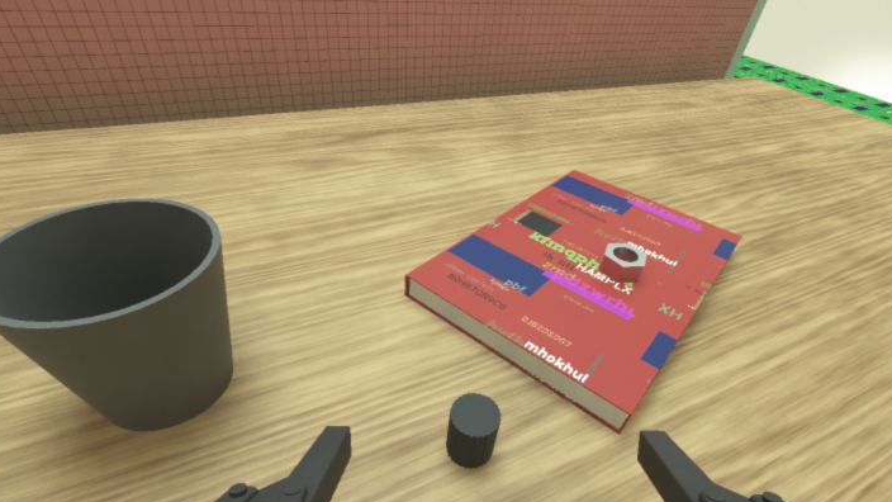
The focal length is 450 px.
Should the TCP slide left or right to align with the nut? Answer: right
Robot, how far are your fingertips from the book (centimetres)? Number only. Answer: 13.8
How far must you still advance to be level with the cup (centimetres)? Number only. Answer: 5.7
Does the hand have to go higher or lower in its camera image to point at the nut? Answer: up
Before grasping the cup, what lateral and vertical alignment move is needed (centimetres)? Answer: left by 17.9, up by 5.4
